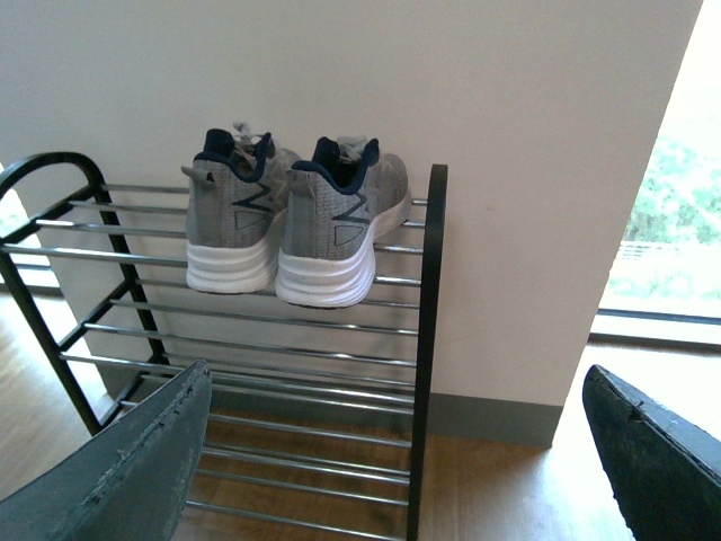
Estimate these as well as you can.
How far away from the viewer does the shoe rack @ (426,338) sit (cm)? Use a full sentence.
Measured from the camera, the shoe rack @ (426,338) is 44.9 cm away.
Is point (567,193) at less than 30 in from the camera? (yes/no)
yes
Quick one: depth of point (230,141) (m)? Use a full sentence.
The distance from the camera to point (230,141) is 0.368 m.
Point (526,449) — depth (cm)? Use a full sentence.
Seen from the camera, point (526,449) lies at a depth of 86.5 cm.
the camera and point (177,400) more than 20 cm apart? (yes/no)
no
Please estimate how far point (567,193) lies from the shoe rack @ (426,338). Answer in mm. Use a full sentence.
In the real scene, point (567,193) and the shoe rack @ (426,338) are separated by 283 mm, point to point.
